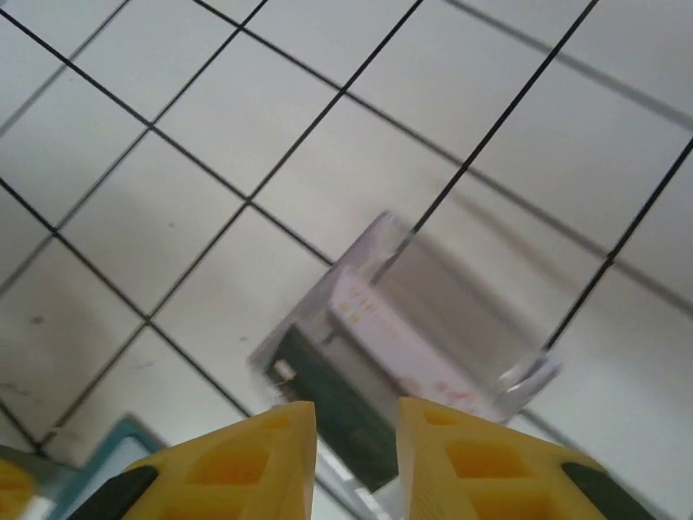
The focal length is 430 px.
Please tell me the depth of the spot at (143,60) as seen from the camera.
32.3cm
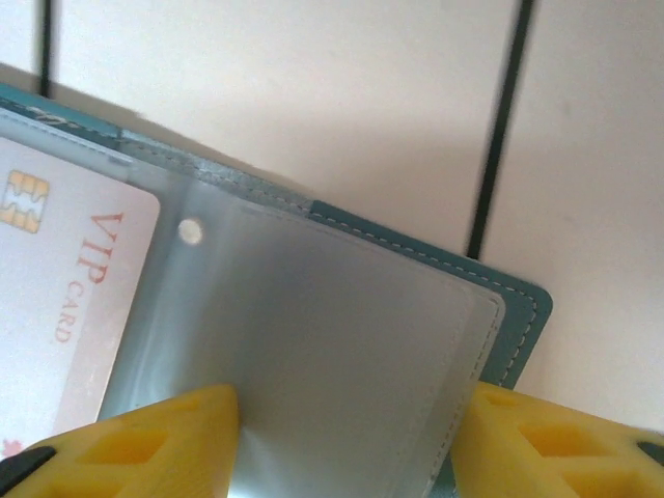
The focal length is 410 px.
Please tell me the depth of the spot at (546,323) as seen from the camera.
9.4cm
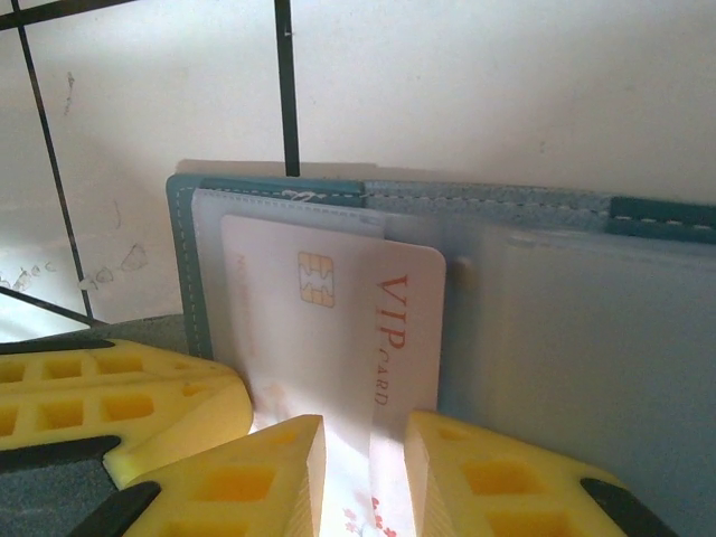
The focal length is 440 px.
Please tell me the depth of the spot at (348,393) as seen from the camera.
9.8cm
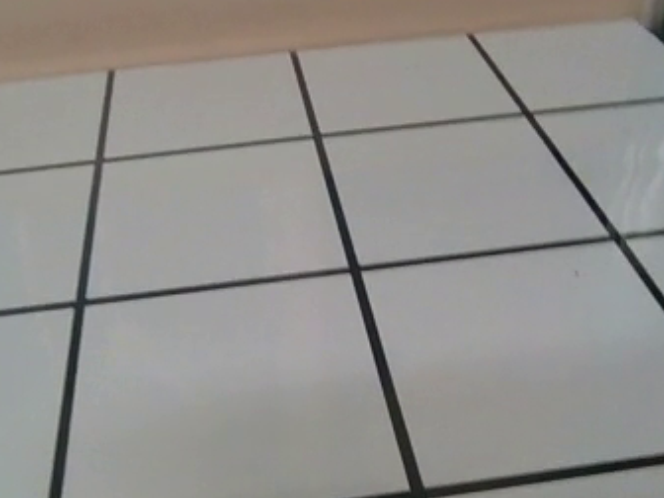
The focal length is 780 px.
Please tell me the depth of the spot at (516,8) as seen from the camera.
47.6cm
